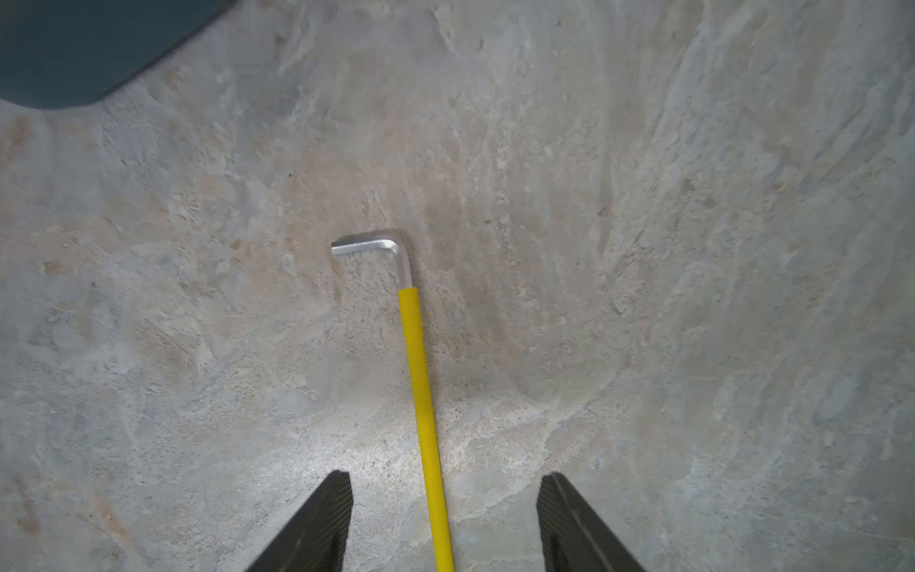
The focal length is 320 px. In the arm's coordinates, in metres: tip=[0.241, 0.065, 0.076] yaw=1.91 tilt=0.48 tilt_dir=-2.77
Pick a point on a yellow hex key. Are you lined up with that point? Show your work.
Yellow hex key: pixel (420, 371)
Where the gripper would land: (450, 408)
Gap right in the picture: about -0.015 m
Gap up in the picture: about 0.018 m
Picture right, in the arm's axes = (cos(yaw), sin(yaw)) = (cos(1.91), sin(1.91)) = (-0.333, 0.943)
Picture up, in the arm's axes = (-sin(yaw), cos(yaw)) = (-0.943, -0.333)
Move = gap right * picture right + gap up * picture up = -0.015 * (-0.333, 0.943) + 0.018 * (-0.943, -0.333) = (-0.012, -0.020) m
Goal = tip + move = (0.241, 0.065) + (-0.012, -0.020) = (0.229, 0.045) m
Distance to move = sqrt((-0.012)^2 + (-0.020)^2) = 0.023 m
Lined up (within 0.02 m)? 0.023 >= 0.02, so no
